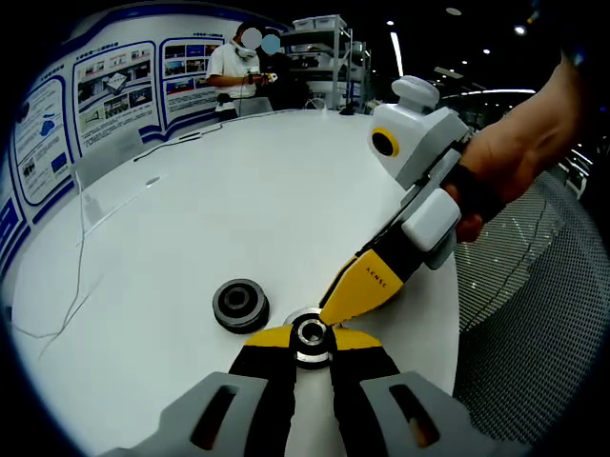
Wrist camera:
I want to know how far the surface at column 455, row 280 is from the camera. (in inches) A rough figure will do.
About 7 in from the camera.
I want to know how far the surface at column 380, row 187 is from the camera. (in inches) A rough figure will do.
About 13 in from the camera.
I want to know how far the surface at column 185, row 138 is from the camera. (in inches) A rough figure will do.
About 29 in from the camera.
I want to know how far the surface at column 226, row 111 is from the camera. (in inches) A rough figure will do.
About 49 in from the camera.
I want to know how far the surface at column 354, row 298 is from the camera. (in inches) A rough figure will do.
About 4 in from the camera.
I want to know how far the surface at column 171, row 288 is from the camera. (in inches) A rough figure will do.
About 6 in from the camera.
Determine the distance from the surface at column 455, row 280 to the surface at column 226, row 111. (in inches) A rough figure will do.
Roughly 65 in.
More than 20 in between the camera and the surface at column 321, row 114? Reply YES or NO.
YES.
